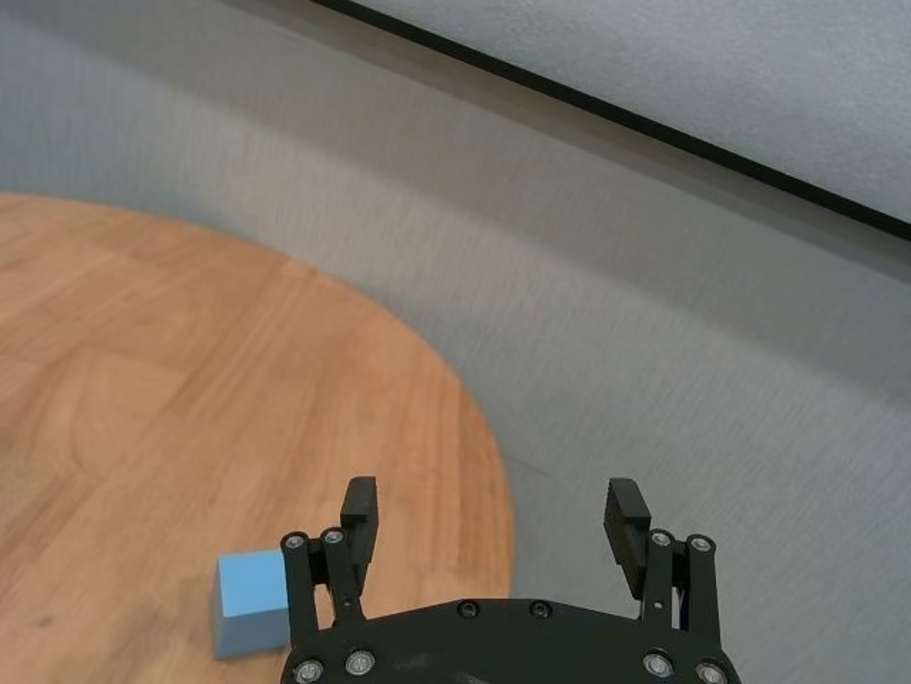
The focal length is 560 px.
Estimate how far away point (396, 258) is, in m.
0.57
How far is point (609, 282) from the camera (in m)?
0.52
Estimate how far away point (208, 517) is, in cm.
29.5
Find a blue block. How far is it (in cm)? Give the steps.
Pixel: (248, 592)
Edge pixels: (245, 553), (252, 652)
Size in the image = sqrt((252 - 245)^2 + (652 - 553)^2) = 99 px
Physical size ≈ 4.2 cm
Distance from the camera = focal length * physical size / size in the image = 560 * 4.2 / 99 = 23.8 cm
